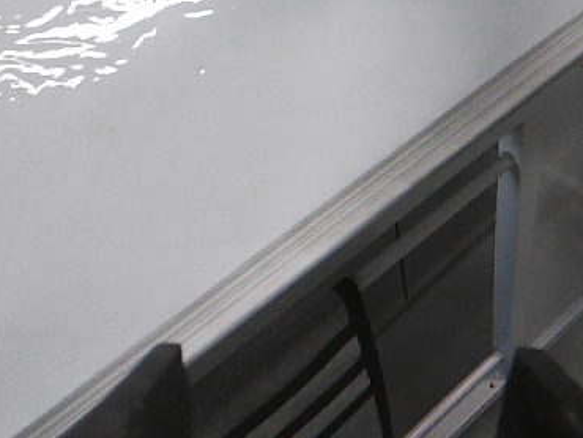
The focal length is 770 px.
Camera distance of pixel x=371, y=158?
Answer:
0.342 m.
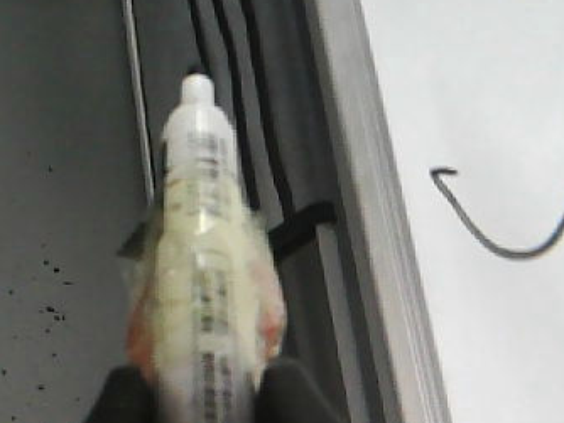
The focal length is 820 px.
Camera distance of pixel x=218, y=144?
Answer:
0.154 m.
